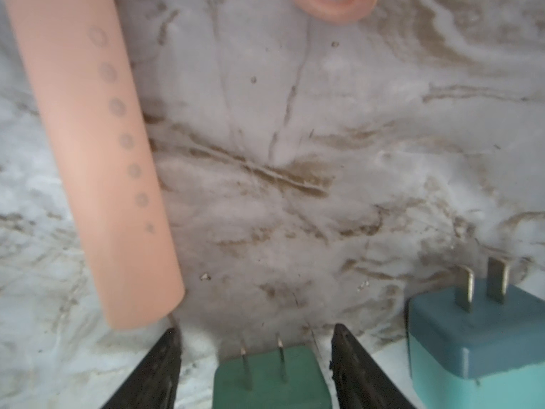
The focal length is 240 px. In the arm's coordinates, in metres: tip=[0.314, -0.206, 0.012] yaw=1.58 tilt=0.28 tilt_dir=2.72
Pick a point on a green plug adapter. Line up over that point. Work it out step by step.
Green plug adapter: at (270, 381)
Where the gripper would land: (252, 336)
Error right in the picture ≈ 0.005 m
Error up in the picture ≈ -0.007 m
Picture right, in the arm's axes = (cos(yaw), sin(yaw)) = (cos(1.58), sin(1.58)) = (-0.009, 1.000)
Picture up, in the arm's axes = (-sin(yaw), cos(yaw)) = (-1.000, -0.009)
Move = error right × picture right + error up × picture up = 0.005 × (-0.009, 1.000) + (-0.007) × (-1.000, -0.009) = (0.007, 0.005) m
Goal = tip + move = (0.314, -0.206) + (0.007, 0.005) = (0.321, -0.201) m
Distance to move = √(0.007² + 0.005²) = 0.009 m
Already lined up (within 0.02 m)? 0.009 < 0.02, so yes
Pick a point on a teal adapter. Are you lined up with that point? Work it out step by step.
Teal adapter: at (485, 337)
Where the gripper would land: (252, 336)
Error right in the picture ≈ 0.074 m
Error up in the picture ≈ 0.012 m
Picture right, in the arm's axes = (cos(yaw), sin(yaw)) = (cos(1.58), sin(1.58)) = (-0.009, 1.000)
Picture up, in the arm's axes = (-sin(yaw), cos(yaw)) = (-1.000, -0.009)
Move = error right × picture right + error up × picture up = 0.074 × (-0.009, 1.000) + 0.012 × (-1.000, -0.009) = (-0.013, 0.074) m
Goal = tip + move = (0.314, -0.206) + (-0.013, 0.074) = (0.301, -0.132) m
Distance to move = √((-0.013)² + 0.074²) = 0.075 m
Lined up (within 0.02 m)? 0.075 ≥ 0.02, so no
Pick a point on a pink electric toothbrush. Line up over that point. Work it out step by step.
Pink electric toothbrush: at (100, 147)
Where the gripper would land: (252, 336)
Error right in the picture ≈ -0.039 m
Error up in the picture ≈ 0.069 m
Picture right, in the arm's axes = (cos(yaw), sin(yaw)) = (cos(1.58), sin(1.58)) = (-0.009, 1.000)
Picture up, in the arm's axes = (-sin(yaw), cos(yaw)) = (-1.000, -0.009)
Move = error right × picture right + error up × picture up = -0.039 × (-0.009, 1.000) + 0.069 × (-1.000, -0.009) = (-0.069, -0.040) m
Goal = tip + move = (0.314, -0.206) + (-0.069, -0.040) = (0.245, -0.246) m
Distance to move = √((-0.069)² + (-0.040)²) = 0.080 m
Already lined up (within 0.02 m)? 0.080 ≥ 0.02, so no
